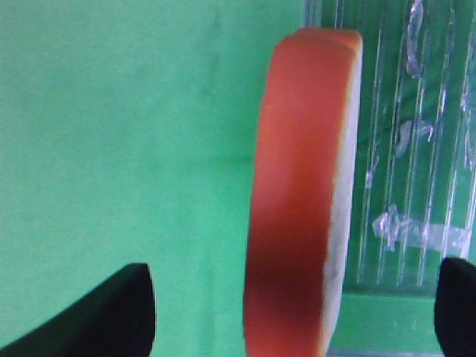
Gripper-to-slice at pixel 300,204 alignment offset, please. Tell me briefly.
Jog 0.2 centimetres right and 2.9 centimetres up.
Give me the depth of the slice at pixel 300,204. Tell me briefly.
I'd say 10.4 centimetres.
